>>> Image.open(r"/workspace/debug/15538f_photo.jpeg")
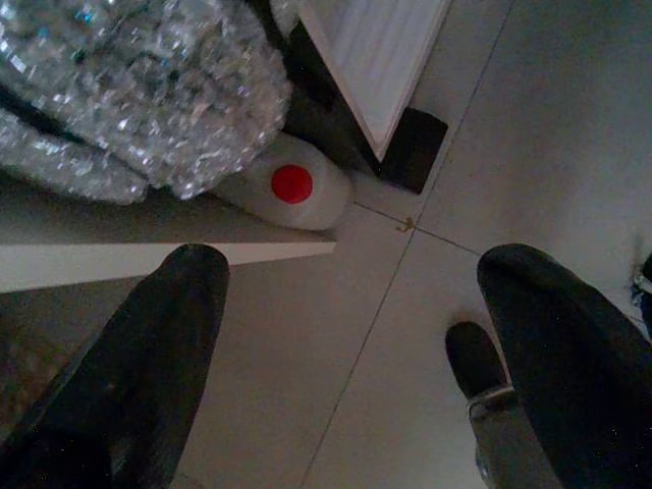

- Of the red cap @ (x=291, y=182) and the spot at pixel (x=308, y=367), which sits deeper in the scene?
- the spot at pixel (x=308, y=367)
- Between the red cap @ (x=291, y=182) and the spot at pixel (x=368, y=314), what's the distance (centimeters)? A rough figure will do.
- ~28 centimetres
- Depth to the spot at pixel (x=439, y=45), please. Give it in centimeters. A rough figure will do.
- ~64 centimetres
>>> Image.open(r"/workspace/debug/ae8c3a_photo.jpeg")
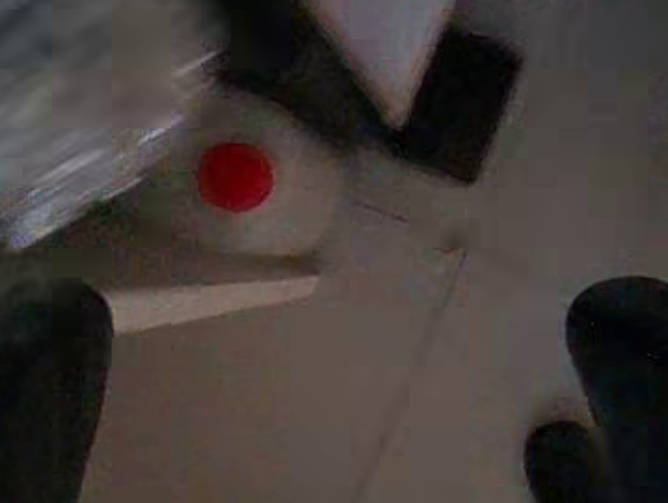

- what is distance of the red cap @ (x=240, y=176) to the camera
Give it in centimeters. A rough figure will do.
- ~50 centimetres
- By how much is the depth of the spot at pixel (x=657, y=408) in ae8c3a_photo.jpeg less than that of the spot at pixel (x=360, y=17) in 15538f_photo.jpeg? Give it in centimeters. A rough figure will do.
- 49 centimetres
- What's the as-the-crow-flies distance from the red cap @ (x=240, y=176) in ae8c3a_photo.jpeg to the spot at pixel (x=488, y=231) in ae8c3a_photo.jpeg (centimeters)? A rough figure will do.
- ~25 centimetres
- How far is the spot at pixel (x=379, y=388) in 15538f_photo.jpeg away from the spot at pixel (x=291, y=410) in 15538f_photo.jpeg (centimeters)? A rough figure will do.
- ~16 centimetres
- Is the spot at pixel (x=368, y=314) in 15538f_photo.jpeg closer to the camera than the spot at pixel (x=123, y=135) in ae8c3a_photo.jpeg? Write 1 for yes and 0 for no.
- 0
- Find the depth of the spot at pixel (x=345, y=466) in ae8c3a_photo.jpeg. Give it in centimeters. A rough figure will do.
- ~68 centimetres
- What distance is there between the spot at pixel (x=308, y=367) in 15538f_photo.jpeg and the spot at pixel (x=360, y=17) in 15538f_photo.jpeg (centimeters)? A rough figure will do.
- ~54 centimetres
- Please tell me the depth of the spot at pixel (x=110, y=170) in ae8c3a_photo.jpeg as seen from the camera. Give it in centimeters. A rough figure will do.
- ~17 centimetres
